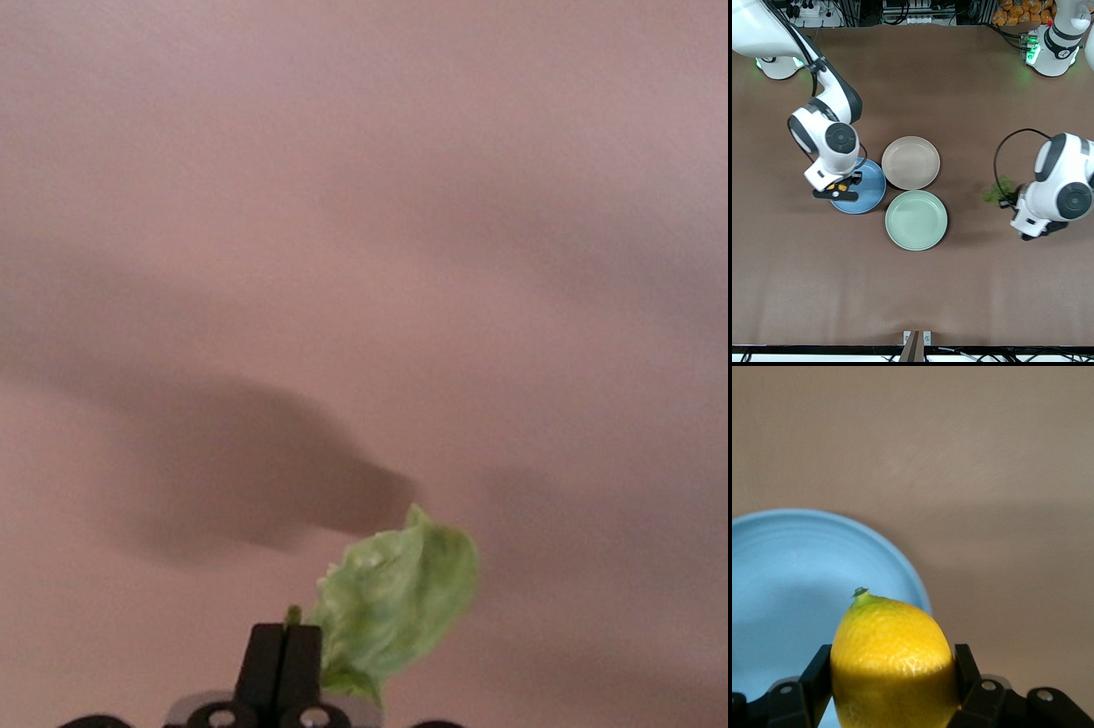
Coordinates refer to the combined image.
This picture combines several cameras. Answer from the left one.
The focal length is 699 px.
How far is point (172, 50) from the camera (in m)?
0.220
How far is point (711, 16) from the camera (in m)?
0.205
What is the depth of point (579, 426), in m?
0.265
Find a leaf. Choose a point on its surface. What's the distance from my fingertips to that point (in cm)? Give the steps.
Where the fingertips would meet: at (285, 686), depth ~ 16.4 cm
Leaf: at (397, 601), depth ~ 18.0 cm
Forward = object depth - fingertip depth = 18.0 - 16.4 = 1.6 cm
Right of the fingertips ~ 2.8 cm
Down from the fingertips ~ -1.6 cm
Distance = sqrt(forward**2 + right**2 + down**2) = sqrt(1.6**2 + 2.8**2 + (-1.6)**2) = 3.6 cm
